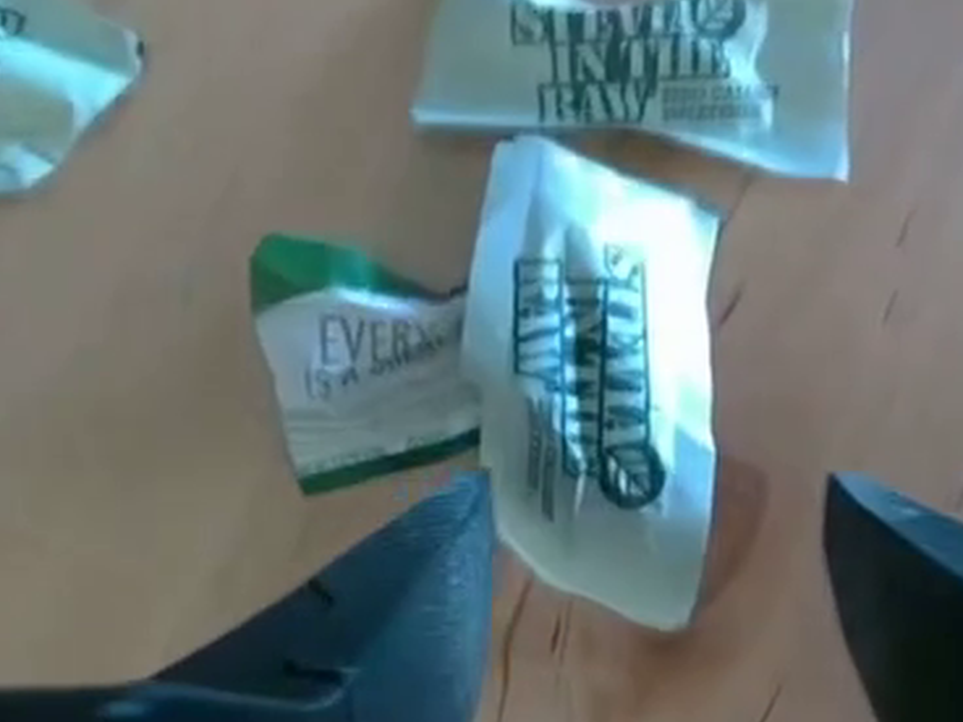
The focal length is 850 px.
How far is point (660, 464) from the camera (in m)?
0.107
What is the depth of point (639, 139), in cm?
12.4
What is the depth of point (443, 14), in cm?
12.5
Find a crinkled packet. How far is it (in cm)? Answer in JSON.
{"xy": [707, 66], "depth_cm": 12.1}
